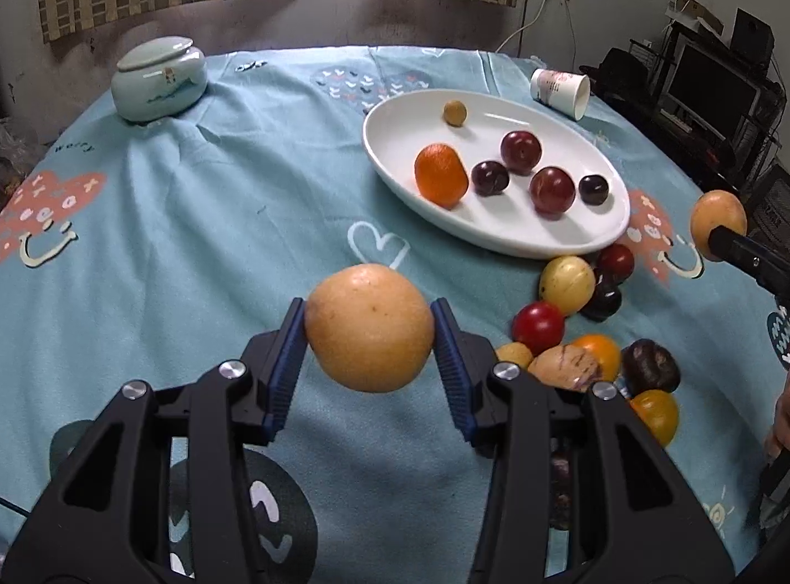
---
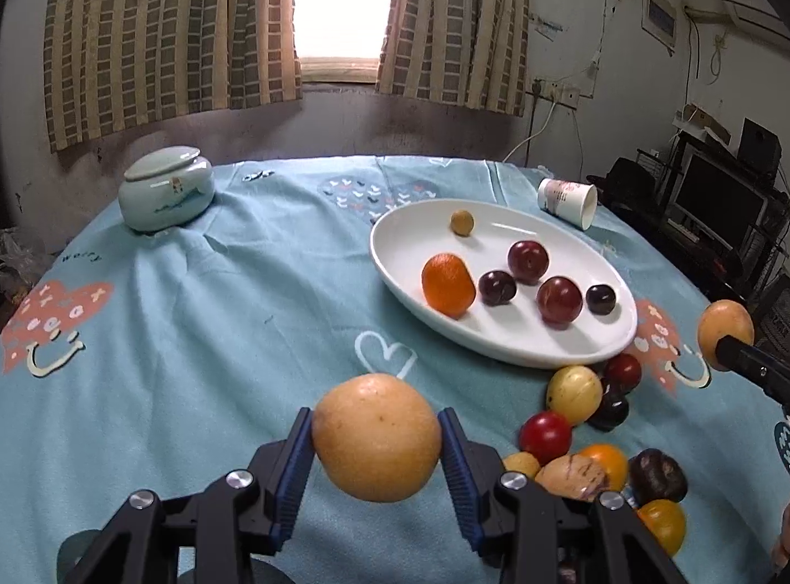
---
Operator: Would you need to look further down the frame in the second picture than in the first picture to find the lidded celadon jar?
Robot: Yes.
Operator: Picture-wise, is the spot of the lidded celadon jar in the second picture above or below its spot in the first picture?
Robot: Below.
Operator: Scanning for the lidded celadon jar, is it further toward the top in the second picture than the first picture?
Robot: No.
